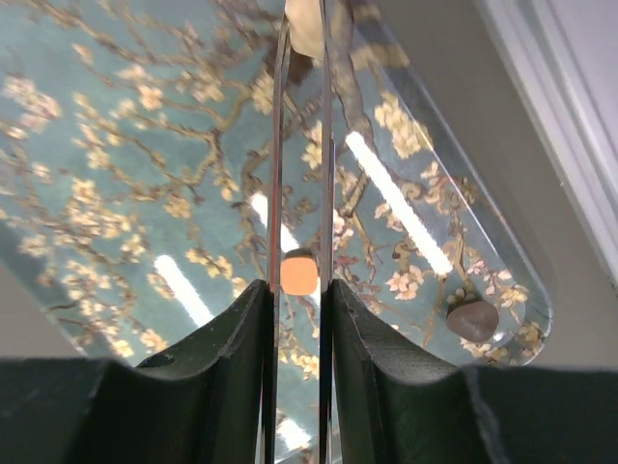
the depth at the blossom-print tray located at column 116, row 145? Roughly is fine.
About 26 cm.
How far back is the surface at column 542, row 270 relative to the surface at column 563, row 444, as seen by the camera? Roughly is fine.
About 23 cm.
what is distance between the surface at column 563, row 444 and the blossom-print tray located at column 116, row 145
Roughly is fine.
About 28 cm.
Depth reading at the surface at column 379, row 221? Roughly is fine.
About 26 cm.
What is the depth separation between the surface at column 223, row 338 and the surface at column 357, row 220, the farther of the two? Roughly is fine.
About 17 cm.
Along the viewing direction, how far away is the surface at column 161, row 307? Roughly is fine.
About 29 cm.
What distance separates the surface at column 308, row 297 from the camera? Roughly is fine.
About 28 cm.
In the actual world, the surface at column 357, row 220 is how far from the surface at column 542, row 270? Roughly is fine.
About 13 cm.
